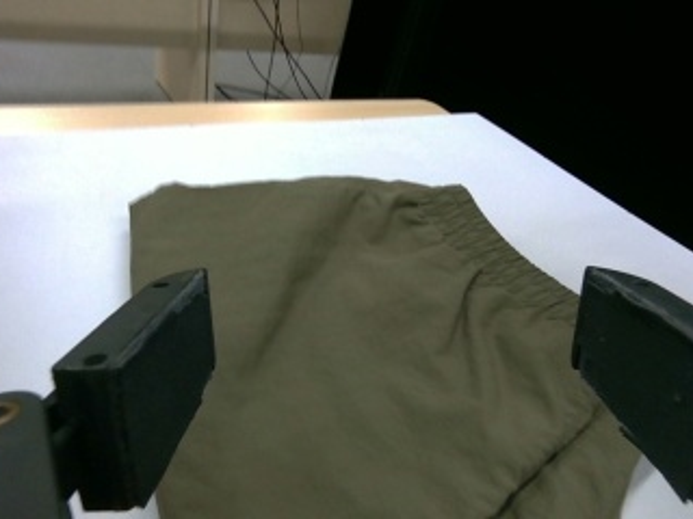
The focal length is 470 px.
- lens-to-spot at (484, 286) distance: 31.3 cm.
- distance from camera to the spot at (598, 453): 22.8 cm.
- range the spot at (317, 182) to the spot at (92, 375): 29.8 cm.
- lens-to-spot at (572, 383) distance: 25.2 cm.
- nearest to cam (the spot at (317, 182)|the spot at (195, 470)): The spot at (195, 470).
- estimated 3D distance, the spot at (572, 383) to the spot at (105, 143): 39.2 cm.
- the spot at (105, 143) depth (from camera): 39.6 cm.
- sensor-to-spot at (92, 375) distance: 6.4 cm.
